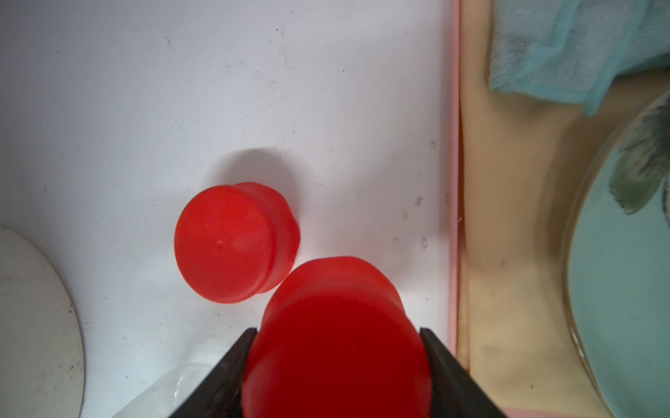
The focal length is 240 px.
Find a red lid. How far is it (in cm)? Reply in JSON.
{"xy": [337, 347], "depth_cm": 7.0}
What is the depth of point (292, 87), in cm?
15.9
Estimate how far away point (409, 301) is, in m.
0.15
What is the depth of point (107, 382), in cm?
17.9
